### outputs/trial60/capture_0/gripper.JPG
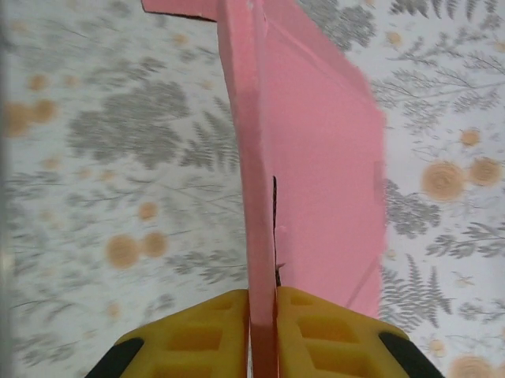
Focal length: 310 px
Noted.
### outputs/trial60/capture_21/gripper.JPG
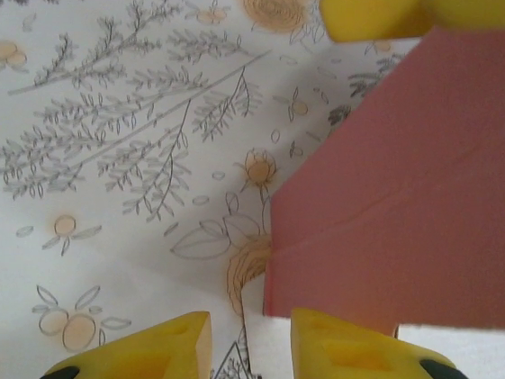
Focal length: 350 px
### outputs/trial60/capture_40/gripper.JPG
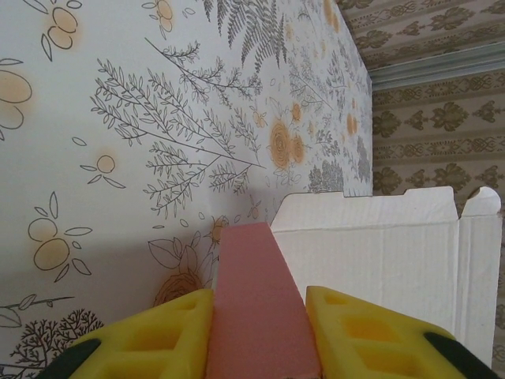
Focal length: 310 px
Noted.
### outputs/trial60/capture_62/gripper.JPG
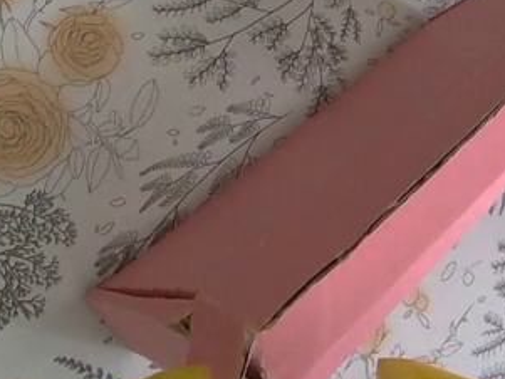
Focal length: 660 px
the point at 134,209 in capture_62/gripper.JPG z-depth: 25 centimetres
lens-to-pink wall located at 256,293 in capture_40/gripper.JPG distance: 10 centimetres
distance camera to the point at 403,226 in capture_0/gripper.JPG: 32 centimetres
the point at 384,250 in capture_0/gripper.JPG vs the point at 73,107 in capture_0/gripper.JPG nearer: the point at 384,250 in capture_0/gripper.JPG
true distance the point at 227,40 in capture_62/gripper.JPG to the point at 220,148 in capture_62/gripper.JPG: 5 centimetres
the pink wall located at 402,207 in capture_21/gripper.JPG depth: 7 centimetres
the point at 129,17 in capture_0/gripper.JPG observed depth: 37 centimetres
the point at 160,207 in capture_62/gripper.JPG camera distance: 25 centimetres
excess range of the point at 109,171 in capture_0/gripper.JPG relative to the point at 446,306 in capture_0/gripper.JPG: 6 centimetres
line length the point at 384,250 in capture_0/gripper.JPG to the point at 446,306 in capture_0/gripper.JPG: 8 centimetres
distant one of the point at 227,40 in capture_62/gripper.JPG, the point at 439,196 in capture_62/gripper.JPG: the point at 227,40 in capture_62/gripper.JPG
